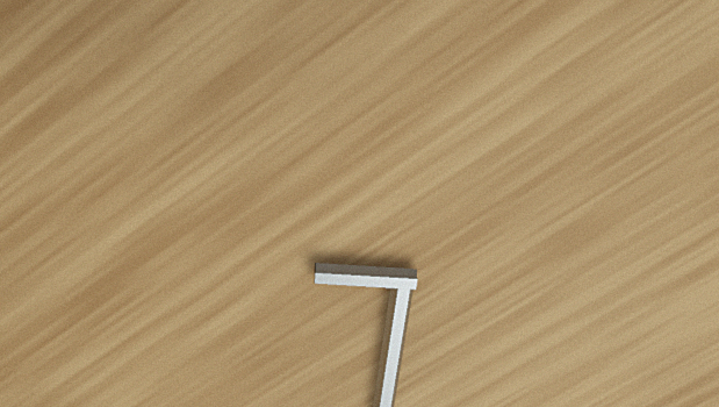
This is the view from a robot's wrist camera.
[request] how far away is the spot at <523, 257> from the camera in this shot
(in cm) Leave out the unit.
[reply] 26.5
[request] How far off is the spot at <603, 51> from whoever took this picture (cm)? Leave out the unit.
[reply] 23.7
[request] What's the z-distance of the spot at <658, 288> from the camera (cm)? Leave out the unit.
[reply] 27.4
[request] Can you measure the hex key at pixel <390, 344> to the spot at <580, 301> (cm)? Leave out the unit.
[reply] 6.4
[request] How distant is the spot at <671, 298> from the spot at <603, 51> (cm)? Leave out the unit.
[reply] 9.0
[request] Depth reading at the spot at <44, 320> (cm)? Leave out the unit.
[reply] 26.1
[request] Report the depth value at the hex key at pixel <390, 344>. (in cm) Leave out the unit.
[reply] 26.8
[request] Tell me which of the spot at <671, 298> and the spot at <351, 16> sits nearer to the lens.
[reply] spot at <351, 16>
